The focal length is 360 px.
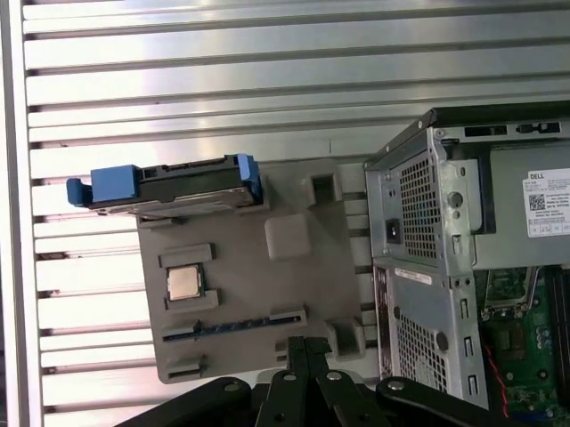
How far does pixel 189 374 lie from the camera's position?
0.342m

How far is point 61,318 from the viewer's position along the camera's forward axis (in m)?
0.370

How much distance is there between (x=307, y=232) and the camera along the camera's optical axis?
1.219 feet

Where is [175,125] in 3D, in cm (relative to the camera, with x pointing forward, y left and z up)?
(38.2, 11.6, 9.9)

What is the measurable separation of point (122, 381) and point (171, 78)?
328 millimetres

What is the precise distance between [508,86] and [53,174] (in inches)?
20.09

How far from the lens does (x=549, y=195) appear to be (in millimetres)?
225

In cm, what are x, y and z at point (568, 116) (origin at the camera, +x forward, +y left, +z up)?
(21.6, -17.7, 6.2)

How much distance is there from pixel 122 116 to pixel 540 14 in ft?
1.578

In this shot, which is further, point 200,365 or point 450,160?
point 200,365

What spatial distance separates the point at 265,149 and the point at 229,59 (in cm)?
10.9

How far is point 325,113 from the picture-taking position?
385 millimetres

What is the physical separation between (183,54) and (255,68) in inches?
3.16

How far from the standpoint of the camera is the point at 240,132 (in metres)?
0.383

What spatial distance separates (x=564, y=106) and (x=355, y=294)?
23.7 cm

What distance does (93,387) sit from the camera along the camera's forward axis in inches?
14.46

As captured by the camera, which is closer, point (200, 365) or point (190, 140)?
point (200, 365)

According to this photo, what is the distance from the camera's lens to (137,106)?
15.05 inches

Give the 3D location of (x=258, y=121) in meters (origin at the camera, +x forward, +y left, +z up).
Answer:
(0.384, 0.026, 0.104)

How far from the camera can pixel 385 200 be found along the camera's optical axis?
36.0 cm

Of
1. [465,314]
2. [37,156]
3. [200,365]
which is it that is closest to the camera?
[465,314]

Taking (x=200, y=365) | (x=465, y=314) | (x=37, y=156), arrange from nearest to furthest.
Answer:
(x=465, y=314)
(x=200, y=365)
(x=37, y=156)
